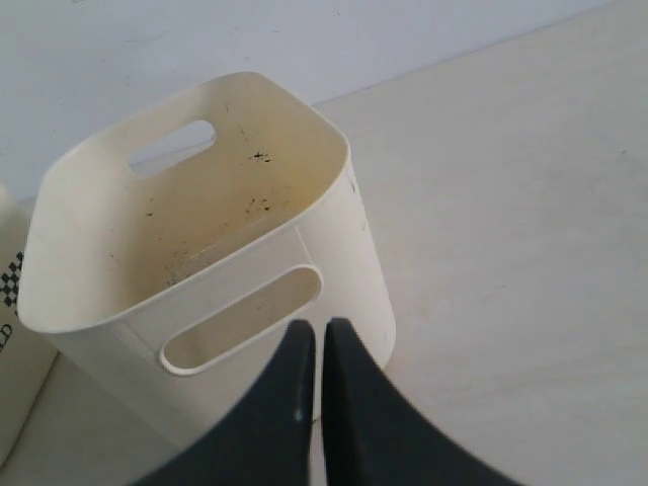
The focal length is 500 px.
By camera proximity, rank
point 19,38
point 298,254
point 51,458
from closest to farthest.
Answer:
point 298,254 < point 51,458 < point 19,38

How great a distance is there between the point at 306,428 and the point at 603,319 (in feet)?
0.852

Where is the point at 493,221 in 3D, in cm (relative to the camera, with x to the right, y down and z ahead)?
(12.6, 0.0, 37.0)

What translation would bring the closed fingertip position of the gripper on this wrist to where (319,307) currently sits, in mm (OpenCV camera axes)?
(-1, 10, 122)

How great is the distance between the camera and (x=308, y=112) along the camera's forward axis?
296mm

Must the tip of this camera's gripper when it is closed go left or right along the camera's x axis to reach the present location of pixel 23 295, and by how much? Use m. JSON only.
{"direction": "left", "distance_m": 0.144}

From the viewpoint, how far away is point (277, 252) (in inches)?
8.42

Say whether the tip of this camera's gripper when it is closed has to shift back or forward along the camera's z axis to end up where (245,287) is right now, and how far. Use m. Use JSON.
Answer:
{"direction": "forward", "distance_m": 0.096}

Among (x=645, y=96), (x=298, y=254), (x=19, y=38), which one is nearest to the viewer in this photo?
(x=298, y=254)

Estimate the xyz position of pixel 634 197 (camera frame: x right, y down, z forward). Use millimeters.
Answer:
(210, -16, 340)

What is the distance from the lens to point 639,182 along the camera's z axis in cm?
34.9

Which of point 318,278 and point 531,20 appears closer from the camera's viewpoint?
point 318,278

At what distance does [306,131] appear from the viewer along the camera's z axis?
1.071 feet

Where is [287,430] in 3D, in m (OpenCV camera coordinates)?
(-0.005, 0.030, 0.072)

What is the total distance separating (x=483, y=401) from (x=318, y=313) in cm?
10.4

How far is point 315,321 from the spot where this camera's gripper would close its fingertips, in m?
0.126

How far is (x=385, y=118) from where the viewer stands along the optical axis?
0.554 m

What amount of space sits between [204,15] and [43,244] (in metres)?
0.357

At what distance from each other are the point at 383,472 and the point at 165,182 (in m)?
0.414

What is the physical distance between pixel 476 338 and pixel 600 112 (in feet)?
0.822

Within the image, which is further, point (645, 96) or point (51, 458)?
point (645, 96)

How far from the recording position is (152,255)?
456 mm

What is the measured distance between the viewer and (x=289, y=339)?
0.104 metres

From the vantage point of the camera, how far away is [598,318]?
28.2cm

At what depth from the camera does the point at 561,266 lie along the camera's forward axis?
1.040ft

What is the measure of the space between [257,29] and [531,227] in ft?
1.281

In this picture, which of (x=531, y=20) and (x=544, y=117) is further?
(x=531, y=20)
